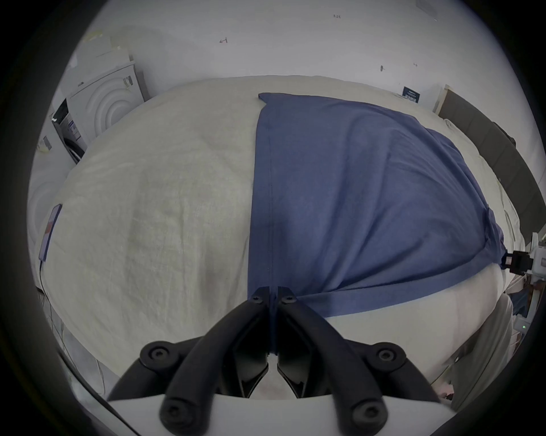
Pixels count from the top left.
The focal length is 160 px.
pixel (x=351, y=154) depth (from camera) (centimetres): 19.6
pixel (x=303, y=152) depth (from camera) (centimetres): 19.4
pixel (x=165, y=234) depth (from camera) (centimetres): 13.8
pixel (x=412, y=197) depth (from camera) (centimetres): 16.2
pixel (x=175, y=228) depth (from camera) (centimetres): 14.2
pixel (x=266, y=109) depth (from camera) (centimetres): 27.4
